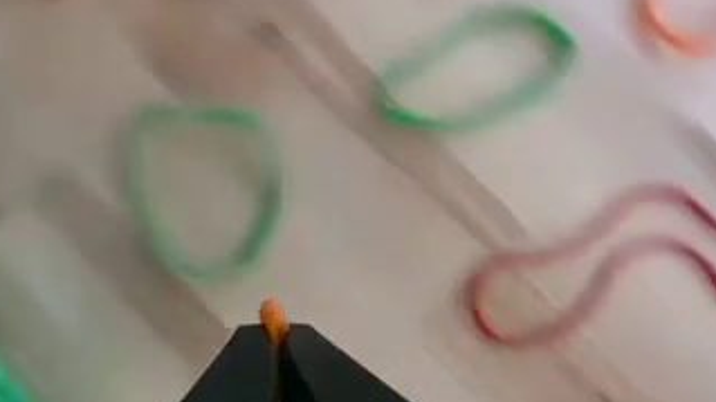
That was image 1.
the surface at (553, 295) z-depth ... 278 millimetres
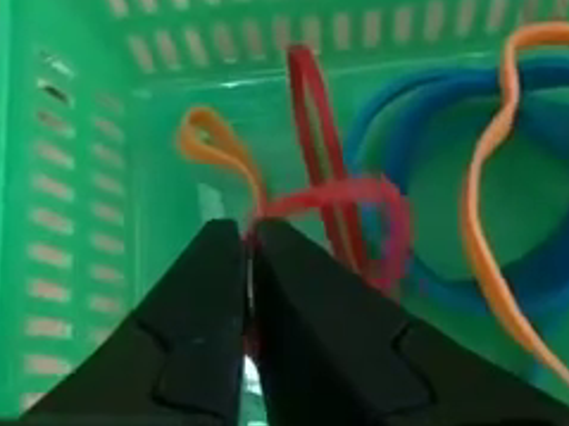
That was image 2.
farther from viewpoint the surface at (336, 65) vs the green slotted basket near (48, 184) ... the surface at (336, 65)
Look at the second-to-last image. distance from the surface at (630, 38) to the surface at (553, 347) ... 117 millimetres
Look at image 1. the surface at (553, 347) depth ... 275 millimetres
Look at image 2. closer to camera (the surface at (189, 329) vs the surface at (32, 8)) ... the surface at (189, 329)
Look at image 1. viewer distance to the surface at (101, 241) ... 244 millimetres
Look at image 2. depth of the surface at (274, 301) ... 91 millimetres
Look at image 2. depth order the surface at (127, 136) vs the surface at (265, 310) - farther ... the surface at (127, 136)
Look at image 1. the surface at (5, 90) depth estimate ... 242 millimetres
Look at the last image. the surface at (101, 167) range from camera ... 178 millimetres
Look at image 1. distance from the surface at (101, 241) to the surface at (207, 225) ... 37 millimetres
